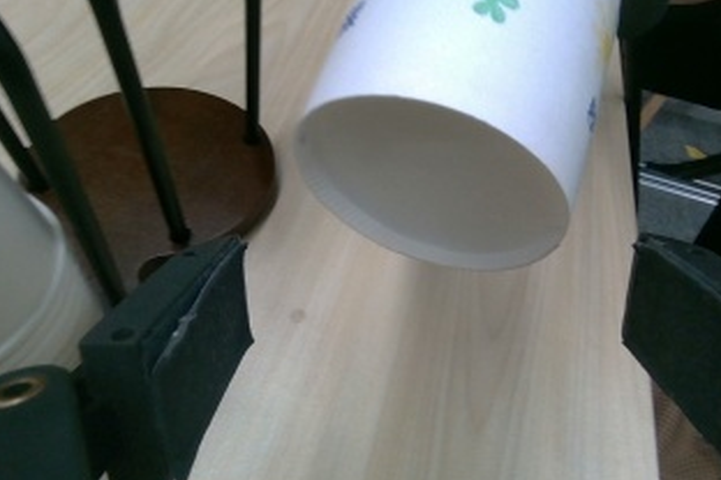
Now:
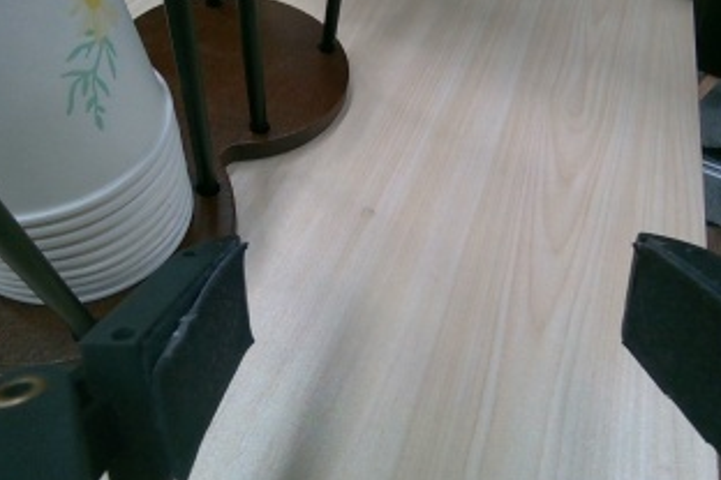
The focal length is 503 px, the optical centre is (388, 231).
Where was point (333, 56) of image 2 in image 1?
[259, 148]
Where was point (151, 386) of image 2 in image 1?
on the gripper
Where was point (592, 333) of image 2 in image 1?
[533, 425]
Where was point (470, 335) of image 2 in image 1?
[406, 443]
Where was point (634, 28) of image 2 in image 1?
hidden
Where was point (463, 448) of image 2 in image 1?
out of view
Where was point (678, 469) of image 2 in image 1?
out of view
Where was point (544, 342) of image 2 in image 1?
[484, 442]
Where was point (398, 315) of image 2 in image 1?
[331, 429]
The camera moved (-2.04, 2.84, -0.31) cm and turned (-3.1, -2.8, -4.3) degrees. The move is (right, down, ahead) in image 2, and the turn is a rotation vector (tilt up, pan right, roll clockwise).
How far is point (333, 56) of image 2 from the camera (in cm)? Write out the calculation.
Same point in image 1: (259, 148)
Lens distortion: small
With the camera's turn undone = (259, 148) rotated by (3.1, 2.8, 4.3) degrees = (291, 112)
Shift in y = 112 − 56 = 56 px
Pixels from centre = 112 − 231 = -119 px
Depth = (focal length × move down − pixels from centre × move ahead) / shift = (503 × 2.84 − (-119) × (-0.31)) / 56 = (1428.52 − 36.89) / 56 = 1391.63 / 56 = 24.9 cm
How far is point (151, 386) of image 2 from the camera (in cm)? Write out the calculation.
Same point in image 1: it moves with the camera, so can't triangulate
Depth ≈ 6.4 cm
